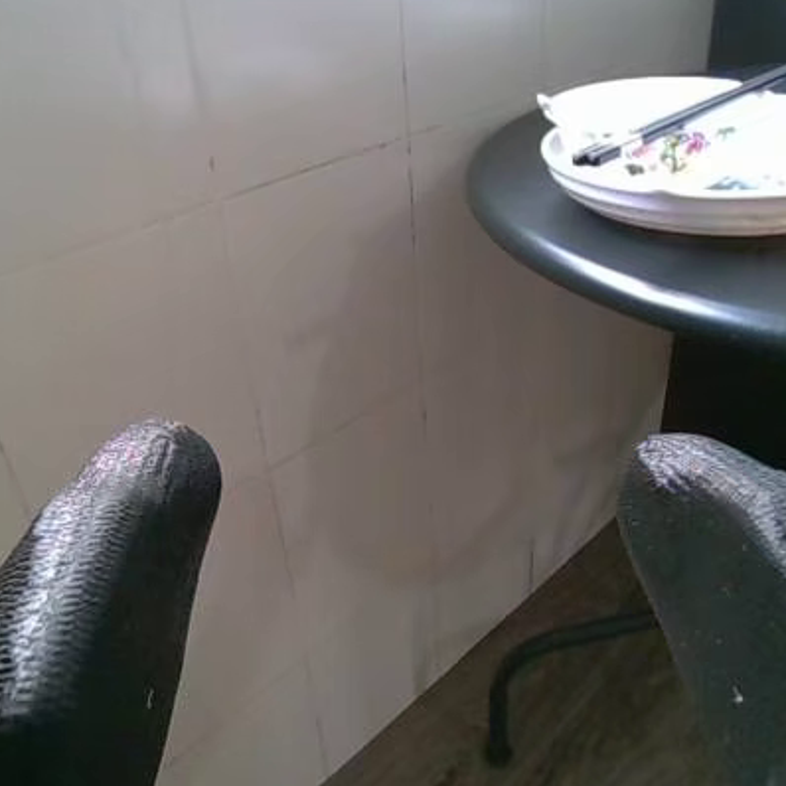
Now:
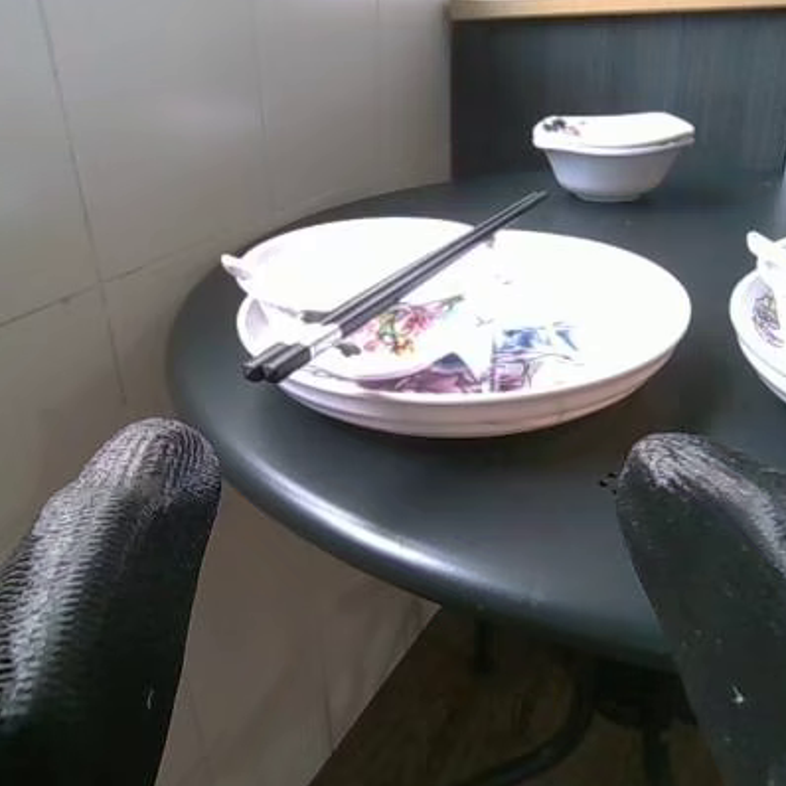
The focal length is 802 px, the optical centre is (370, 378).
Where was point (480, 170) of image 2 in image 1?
[740, 63]
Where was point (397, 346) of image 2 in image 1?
[676, 168]
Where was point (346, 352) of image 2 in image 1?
[632, 171]
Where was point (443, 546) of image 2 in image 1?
[708, 299]
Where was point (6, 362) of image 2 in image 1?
[339, 188]
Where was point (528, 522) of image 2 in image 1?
[778, 290]
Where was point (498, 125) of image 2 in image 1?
[763, 17]
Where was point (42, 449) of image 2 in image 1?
[354, 263]
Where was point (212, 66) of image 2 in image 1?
out of view
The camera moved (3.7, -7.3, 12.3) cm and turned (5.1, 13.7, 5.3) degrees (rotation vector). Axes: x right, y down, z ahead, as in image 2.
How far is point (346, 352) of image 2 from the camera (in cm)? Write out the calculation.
In image 1: (632, 171)
Lens distortion: small
Corrected for the turn = (632, 171) rotated by (-5.1, -13.7, -5.3) degrees = (413, 240)
Disparity in y = 240 − 352 = -112 px
Pixels from centre = 240 − 378 = -138 px
Depth = (focal length × move down − pixels from centre × move ahead) ÷ disparity = (802 × (-7.3) − (-138) × 12.3) ÷ (-112) = (-5854.6 − (-1697.4)) ÷ (-112) = -4157.2 ÷ (-112) = 37.1 cm
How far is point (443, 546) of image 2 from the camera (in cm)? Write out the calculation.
In image 1: (708, 299)
Lens distortion: small
Corrected for the turn = (708, 299) rotated by (-5.1, -13.7, -5.3) degrees = (493, 354)
Disparity in y = 354 − 546 = -192 px
Pixels from centre = 354 − 378 = -24 px
Depth = (focal length × move down − pixels from centre × move ahead) ÷ disparity = (802 × (-7.3) − (-24) × 12.3) ÷ (-192) = (-5854.6 − (-295.2)) ÷ (-192) = -5559.4 ÷ (-192) = 29.0 cm
